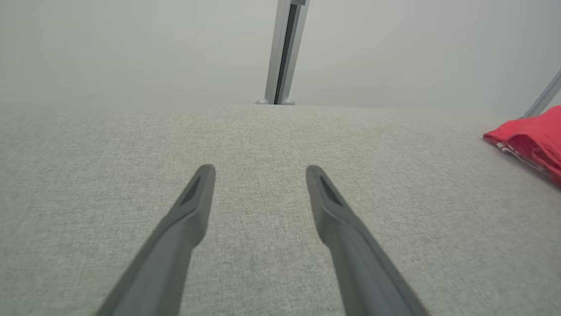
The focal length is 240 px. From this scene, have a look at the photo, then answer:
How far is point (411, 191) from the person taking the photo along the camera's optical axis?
0.748 feet

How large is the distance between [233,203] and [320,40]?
55.7cm

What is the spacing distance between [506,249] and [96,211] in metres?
0.308

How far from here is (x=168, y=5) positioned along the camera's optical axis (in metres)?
0.472

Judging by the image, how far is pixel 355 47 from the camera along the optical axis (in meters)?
0.643

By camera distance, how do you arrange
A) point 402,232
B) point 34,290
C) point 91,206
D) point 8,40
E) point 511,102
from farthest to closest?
point 511,102 > point 8,40 > point 402,232 > point 91,206 > point 34,290

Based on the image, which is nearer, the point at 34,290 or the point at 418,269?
the point at 34,290

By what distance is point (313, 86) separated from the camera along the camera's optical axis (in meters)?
0.690

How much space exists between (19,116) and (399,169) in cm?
41.8

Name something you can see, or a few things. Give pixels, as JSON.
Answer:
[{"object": "garment", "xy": [546, 140]}]

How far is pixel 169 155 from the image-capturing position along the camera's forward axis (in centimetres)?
22.0

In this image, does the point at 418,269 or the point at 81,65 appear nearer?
the point at 418,269

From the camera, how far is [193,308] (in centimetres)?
12.5

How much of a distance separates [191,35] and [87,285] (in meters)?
0.527

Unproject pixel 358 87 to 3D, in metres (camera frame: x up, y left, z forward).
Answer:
(0.208, -0.230, 0.726)

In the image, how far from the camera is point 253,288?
139mm

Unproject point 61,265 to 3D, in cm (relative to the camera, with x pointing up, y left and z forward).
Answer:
(-6.2, 12.5, 12.9)

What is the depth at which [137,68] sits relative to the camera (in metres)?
0.529
